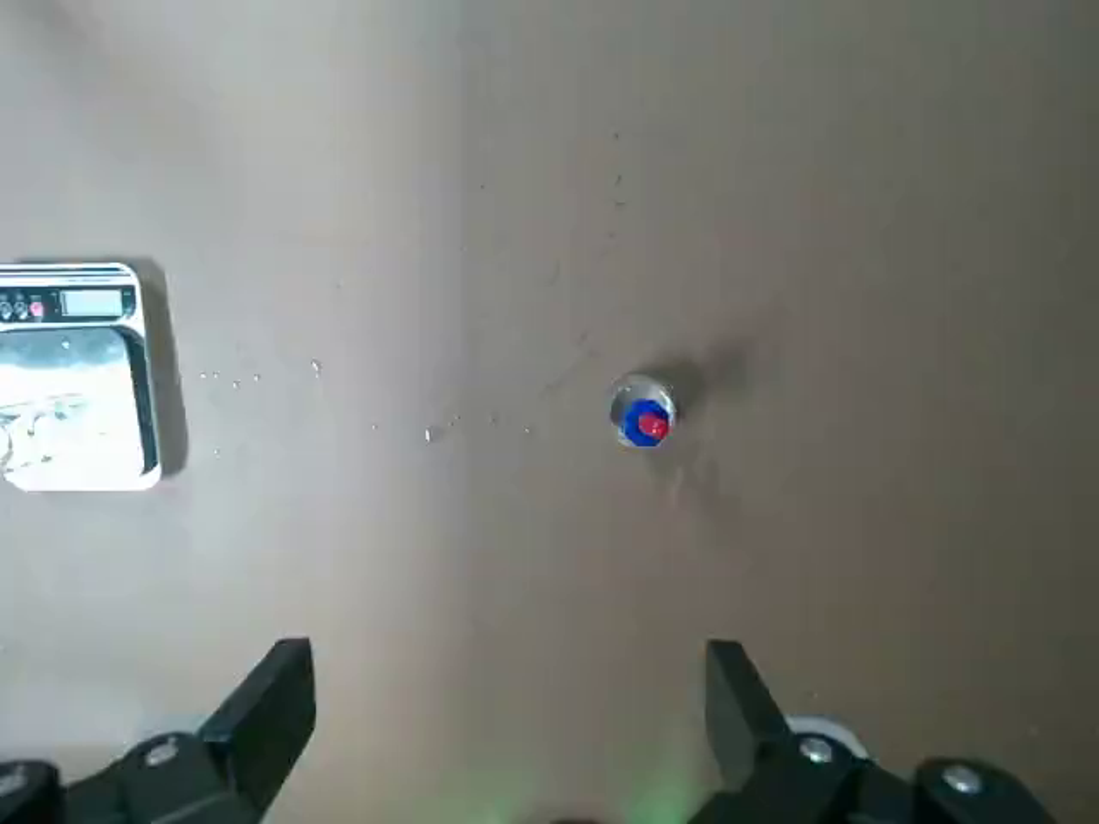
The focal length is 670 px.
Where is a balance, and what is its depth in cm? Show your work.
Location: (103, 466)
Edge pixels: (82, 261), (82, 490)
Apparent span = 490 - 261 = 229 px
Actual span ≈ 20.4 cm
Depth = focal length * actual span / apparent span = 670 * 20.4 / 229 = 59.7 cm
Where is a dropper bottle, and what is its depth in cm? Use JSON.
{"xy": [644, 418], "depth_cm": 49.5}
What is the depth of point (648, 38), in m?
0.544
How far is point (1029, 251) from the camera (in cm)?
56.4
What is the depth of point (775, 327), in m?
0.583
